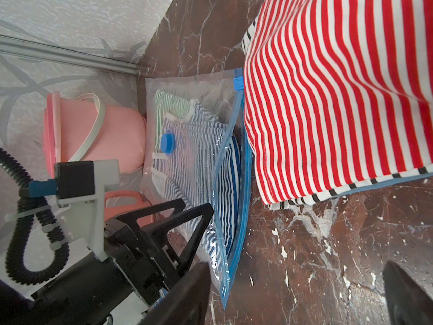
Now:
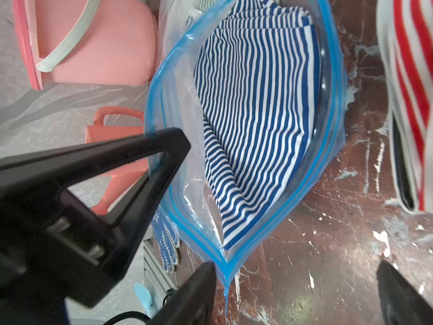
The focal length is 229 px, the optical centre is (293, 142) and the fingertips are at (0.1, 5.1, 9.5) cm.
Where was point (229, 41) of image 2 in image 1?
[190, 139]
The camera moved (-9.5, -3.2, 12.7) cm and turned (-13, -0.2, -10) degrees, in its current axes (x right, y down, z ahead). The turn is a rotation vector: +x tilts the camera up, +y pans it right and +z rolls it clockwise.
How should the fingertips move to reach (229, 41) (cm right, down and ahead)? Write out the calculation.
Same point in image 1: (190, 139)
Lens distortion: small
Corrected for the turn = (190, 139) rotated by (13, 0.2, 10) degrees = (194, 67)
Shift in x = 194 - 229 = -35 px
Pixels from centre = 194 - 293 = -99 px
Depth = (focal length · move right - pixels from centre · move ahead) / shift = (229 · (-9.5) - (-99) · 12.7) / (-35) = (-2175.5 - (-1257.3)) / (-35) = -918.2 / (-35) = 26.2 cm
Right of the camera ≈ -7.3 cm
Down from the camera ≈ -10.7 cm
Offset = (right, down, depth) - fingertips = (-7.3, -10.7, 26.2) - (0.1, 5.1, 9.5) = (-7.4, -15.8, 16.7) cm
Is that point where the fingertips would close? no
